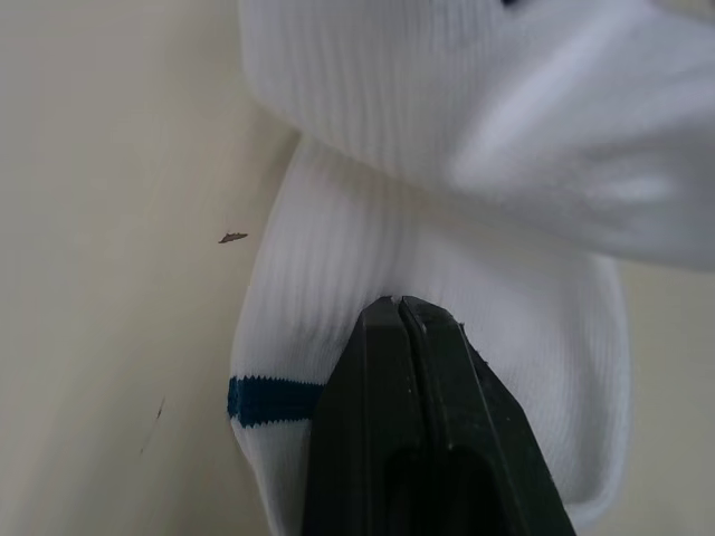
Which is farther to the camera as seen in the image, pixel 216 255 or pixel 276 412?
pixel 216 255

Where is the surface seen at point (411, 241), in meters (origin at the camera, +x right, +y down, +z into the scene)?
(0.012, -0.006, 0.099)

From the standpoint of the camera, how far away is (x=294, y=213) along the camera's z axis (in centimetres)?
9.8

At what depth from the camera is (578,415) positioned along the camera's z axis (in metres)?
0.095

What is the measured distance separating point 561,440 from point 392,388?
0.052 metres

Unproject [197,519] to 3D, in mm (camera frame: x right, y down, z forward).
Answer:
(-31, 48, 84)

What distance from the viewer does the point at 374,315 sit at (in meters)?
0.079

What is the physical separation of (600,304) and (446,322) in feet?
0.161

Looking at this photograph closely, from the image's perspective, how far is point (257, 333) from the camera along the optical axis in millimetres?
90

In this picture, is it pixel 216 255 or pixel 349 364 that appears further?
pixel 216 255

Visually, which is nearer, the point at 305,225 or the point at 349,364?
the point at 349,364

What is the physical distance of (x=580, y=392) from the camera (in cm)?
9.8

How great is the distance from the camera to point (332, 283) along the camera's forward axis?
93mm

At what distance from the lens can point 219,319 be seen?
0.097 metres

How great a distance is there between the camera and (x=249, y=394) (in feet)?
0.284

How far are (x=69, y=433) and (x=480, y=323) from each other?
9.3 centimetres

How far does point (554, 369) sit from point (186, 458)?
0.267ft

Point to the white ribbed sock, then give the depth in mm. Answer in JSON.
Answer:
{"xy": [336, 289], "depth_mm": 92}
